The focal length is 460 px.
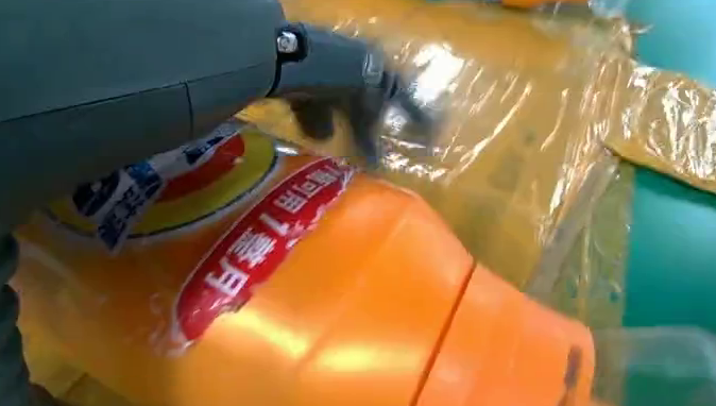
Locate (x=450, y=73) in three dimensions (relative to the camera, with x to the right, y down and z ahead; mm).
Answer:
(57, -80, 283)

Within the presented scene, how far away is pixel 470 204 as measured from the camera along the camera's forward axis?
21.2 centimetres

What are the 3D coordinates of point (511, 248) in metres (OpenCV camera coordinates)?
(0.065, 0.019, 0.198)

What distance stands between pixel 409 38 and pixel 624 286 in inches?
7.85

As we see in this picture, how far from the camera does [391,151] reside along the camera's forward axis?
0.753ft

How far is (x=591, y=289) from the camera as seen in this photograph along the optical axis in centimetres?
18.9

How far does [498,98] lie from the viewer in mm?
269

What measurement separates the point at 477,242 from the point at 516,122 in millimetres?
91

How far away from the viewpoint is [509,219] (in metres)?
0.208

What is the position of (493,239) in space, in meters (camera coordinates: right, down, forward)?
(0.058, 0.016, 0.200)

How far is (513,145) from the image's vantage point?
0.243 m

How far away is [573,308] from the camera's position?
181 mm

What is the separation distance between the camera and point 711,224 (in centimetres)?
22.4

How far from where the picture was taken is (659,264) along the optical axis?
0.203m
